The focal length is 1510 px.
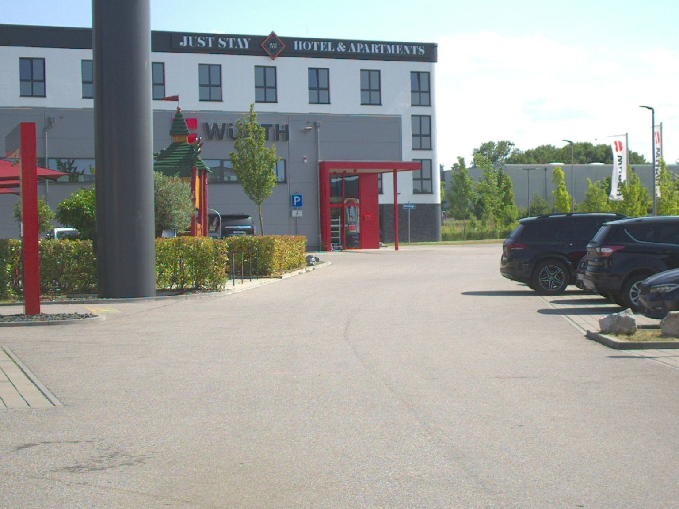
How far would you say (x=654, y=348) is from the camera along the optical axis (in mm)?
19474

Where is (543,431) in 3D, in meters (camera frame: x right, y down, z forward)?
(1.59, 1.37, 11.81)

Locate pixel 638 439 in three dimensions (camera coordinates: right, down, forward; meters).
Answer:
(2.26, 1.39, 11.45)

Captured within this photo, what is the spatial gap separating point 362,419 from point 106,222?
73.8 feet

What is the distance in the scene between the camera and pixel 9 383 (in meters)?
15.7

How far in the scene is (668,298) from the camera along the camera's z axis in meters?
22.6

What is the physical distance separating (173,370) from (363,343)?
4358 millimetres

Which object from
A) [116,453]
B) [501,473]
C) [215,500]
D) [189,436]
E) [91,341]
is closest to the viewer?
[215,500]

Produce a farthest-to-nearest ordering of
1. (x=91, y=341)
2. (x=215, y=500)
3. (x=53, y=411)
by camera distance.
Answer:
(x=91, y=341), (x=53, y=411), (x=215, y=500)

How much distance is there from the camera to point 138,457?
1050 cm

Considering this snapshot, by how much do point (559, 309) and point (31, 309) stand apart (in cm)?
974

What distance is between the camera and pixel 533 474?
979 centimetres

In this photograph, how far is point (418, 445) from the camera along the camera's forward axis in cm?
1112

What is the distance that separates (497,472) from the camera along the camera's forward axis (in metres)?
9.84

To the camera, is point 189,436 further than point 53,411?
No

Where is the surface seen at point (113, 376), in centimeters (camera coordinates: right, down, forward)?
(-244, 131, 1633)

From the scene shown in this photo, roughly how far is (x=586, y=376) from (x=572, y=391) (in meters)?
1.42

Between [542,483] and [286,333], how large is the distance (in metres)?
13.1

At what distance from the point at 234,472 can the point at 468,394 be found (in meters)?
5.14

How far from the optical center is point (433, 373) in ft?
54.3

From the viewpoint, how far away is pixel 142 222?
3120 cm

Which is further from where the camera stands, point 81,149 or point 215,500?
point 81,149

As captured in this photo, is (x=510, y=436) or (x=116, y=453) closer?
(x=116, y=453)
